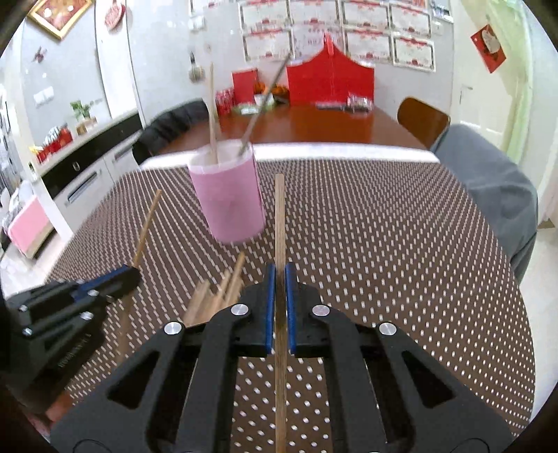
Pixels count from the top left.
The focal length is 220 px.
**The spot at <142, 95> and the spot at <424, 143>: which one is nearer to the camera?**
The spot at <424, 143>.

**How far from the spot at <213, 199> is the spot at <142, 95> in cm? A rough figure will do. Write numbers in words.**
One hundred fifty-one centimetres.

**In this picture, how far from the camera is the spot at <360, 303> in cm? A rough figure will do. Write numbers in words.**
Twenty centimetres.

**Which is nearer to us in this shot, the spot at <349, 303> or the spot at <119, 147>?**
The spot at <349, 303>.

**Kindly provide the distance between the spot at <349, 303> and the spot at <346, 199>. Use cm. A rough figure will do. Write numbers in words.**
Eighteen centimetres.

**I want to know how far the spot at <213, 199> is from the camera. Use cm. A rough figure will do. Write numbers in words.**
Twenty-three centimetres.

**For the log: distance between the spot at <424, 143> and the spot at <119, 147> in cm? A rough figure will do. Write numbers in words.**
One hundred sixty-six centimetres.

